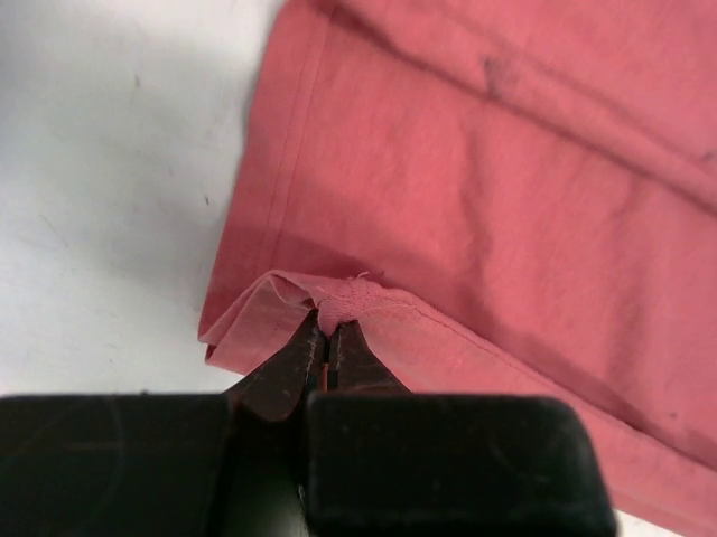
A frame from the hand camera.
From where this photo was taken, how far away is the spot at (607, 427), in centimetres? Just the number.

22.3

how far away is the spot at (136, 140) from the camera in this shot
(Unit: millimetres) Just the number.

166

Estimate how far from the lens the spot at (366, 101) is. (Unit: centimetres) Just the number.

19.0

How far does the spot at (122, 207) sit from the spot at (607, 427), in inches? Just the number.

9.9

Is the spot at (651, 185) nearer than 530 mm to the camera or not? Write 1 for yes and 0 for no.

1

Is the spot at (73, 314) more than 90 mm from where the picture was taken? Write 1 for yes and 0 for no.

1

